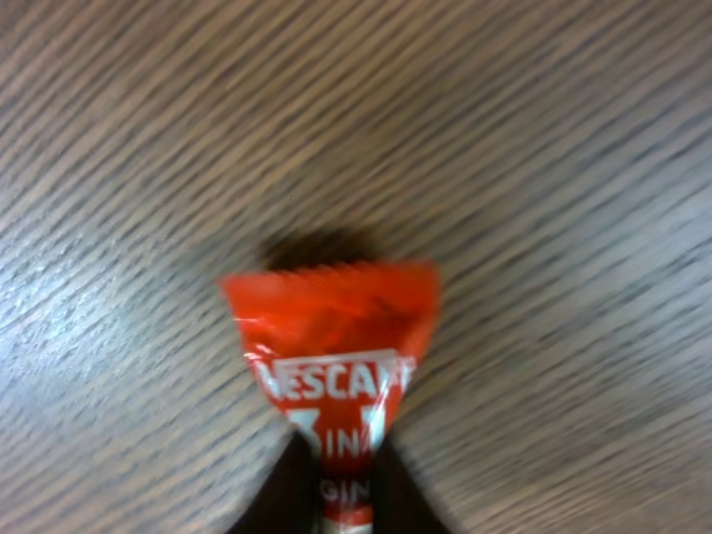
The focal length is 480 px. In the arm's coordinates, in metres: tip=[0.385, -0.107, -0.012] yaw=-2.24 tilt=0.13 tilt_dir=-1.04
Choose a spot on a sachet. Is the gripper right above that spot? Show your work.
Sachet: at (331, 341)
Spot straight below the gripper: (340, 441)
Offset right in the picture ≈ -0.003 m
Offset up in the picture ≈ 0.027 m
Picture right, in the arm's axes = (cos(yaw), sin(yaw)) = (cos(-2.24), sin(-2.24)) = (-0.620, -0.784)
Picture up, in the arm's axes = (-sin(yaw), cos(yaw)) = (0.784, -0.620)
Move = offset right × picture right + offset up × picture up = -0.003 × (-0.620, -0.784) + 0.027 × (0.784, -0.620) = (0.023, -0.014) m
Target = tip + move = (0.385, -0.107) + (0.023, -0.014) = (0.408, -0.121) m
Length of the move = √(0.023² + (-0.014)²) = 0.027 m
Lined up (within 0.02 m)? 0.027 ≥ 0.02, so no
